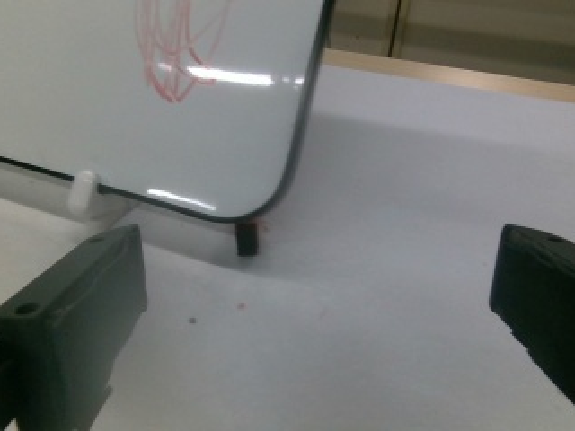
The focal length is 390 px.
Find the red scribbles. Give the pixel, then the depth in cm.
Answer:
(176, 45), 18.4 cm

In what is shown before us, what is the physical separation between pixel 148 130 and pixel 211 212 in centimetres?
5.2

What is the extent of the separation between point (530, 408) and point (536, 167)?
16.8 centimetres

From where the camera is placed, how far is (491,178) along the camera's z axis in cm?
25.0

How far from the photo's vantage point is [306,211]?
8.86 inches

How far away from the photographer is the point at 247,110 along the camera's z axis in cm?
17.4

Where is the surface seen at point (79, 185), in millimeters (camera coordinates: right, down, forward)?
(-102, -15, 190)

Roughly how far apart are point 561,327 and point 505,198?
185 mm

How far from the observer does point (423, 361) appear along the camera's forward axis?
6.34 inches

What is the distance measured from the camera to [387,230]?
215 mm

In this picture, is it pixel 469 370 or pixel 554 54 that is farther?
pixel 554 54

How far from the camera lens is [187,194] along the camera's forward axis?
18.2 centimetres

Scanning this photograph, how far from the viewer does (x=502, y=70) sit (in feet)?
4.472

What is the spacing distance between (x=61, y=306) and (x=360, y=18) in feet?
5.193

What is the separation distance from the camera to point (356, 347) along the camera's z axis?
165 millimetres

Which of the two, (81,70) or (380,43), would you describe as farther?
(380,43)

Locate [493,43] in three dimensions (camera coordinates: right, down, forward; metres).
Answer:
(0.697, -0.582, 1.322)

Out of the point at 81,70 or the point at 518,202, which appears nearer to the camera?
the point at 81,70
